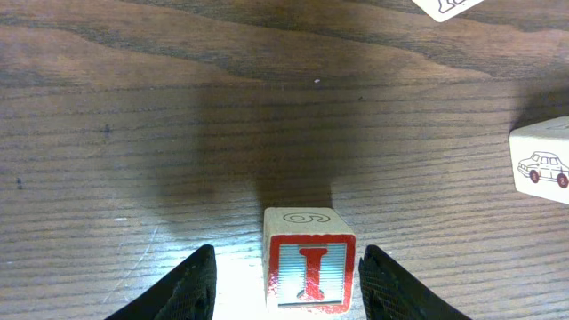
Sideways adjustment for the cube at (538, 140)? 10.5 centimeters to the right
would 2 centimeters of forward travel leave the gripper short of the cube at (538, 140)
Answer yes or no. yes
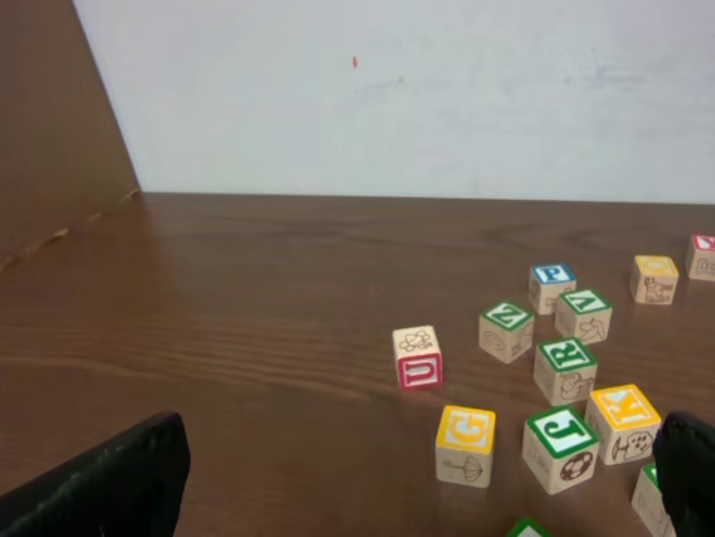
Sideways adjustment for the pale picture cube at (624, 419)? 11.5 centimeters to the right
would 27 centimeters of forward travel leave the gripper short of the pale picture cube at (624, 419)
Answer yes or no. no
